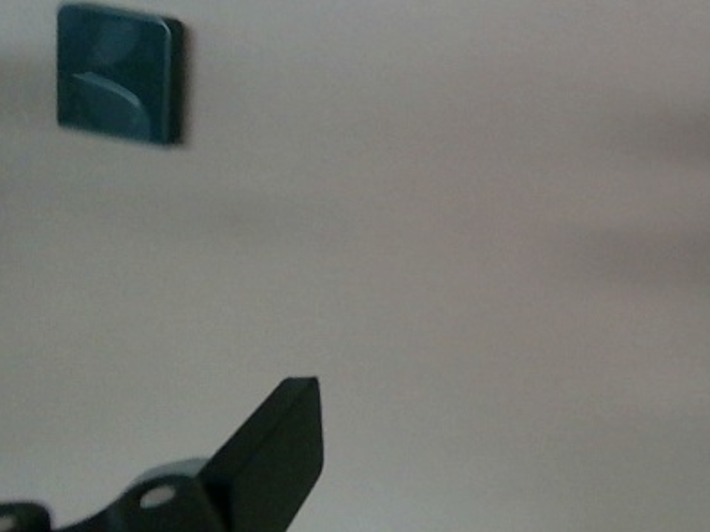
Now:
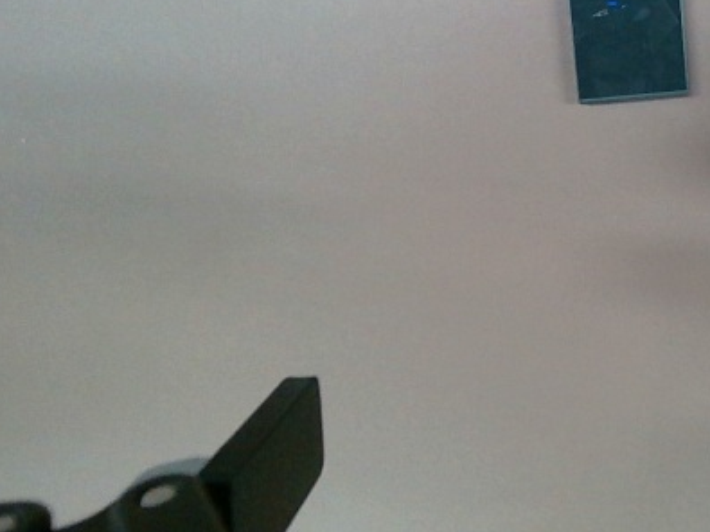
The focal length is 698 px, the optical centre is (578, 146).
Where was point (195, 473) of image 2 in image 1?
on the gripper
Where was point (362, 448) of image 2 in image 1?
[394, 438]
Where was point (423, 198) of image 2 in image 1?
[459, 173]
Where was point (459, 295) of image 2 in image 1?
[498, 276]
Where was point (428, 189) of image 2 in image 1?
[465, 163]
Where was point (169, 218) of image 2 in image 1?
[185, 197]
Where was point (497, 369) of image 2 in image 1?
[538, 353]
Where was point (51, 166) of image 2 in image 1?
[54, 143]
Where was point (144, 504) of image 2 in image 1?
on the gripper
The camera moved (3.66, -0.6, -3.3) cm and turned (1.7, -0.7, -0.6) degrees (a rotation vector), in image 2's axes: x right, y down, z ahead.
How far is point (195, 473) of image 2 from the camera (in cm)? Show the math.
In image 1: it moves with the camera, so can't triangulate
Depth by eye ≈ 11.2 cm
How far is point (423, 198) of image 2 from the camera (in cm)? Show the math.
In image 1: (459, 173)
Lens distortion: small
Corrected for the turn = (459, 173) rotated by (-1.7, 0.7, 0.6) degrees = (467, 192)
Shift in x = 467 − 423 = 44 px
Pixels from centre = 467 − 578 = -111 px
Depth = (focal length × move right − pixels from centre × move ahead) ÷ shift = (698 × 3.66 − (-111) × (-3.3)) ÷ 44 = (2554.68 − 366.3) ÷ 44 = 2188.38 ÷ 44 = 49.7 cm
